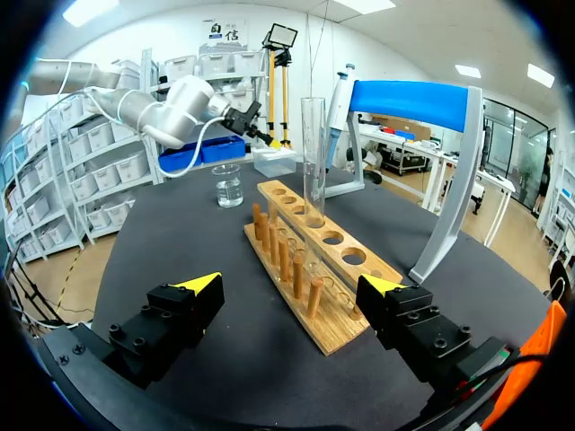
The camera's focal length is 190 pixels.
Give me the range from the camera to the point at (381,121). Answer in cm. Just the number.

276.2

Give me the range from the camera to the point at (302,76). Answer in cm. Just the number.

210.6

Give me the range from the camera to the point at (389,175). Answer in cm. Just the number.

286.7

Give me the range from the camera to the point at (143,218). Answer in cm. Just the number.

36.8

